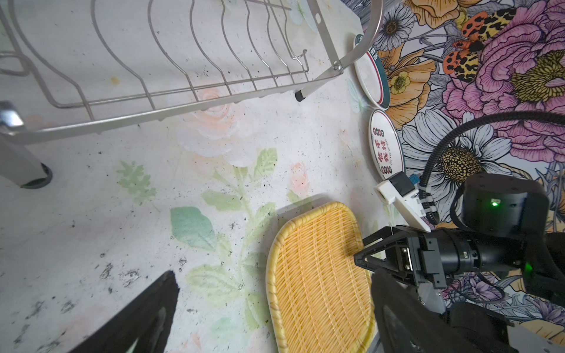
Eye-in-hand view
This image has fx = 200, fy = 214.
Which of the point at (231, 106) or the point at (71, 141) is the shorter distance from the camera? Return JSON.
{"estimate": "point at (71, 141)"}

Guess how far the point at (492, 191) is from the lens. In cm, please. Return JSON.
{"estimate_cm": 23.8}

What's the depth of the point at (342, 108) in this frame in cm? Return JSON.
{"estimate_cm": 43.4}

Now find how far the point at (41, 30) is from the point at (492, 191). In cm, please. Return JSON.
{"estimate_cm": 45.8}

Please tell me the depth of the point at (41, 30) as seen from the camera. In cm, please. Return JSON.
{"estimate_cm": 14.5}

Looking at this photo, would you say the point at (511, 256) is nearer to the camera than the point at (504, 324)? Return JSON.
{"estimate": true}

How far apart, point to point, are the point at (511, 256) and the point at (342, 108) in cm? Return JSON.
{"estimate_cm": 33.3}

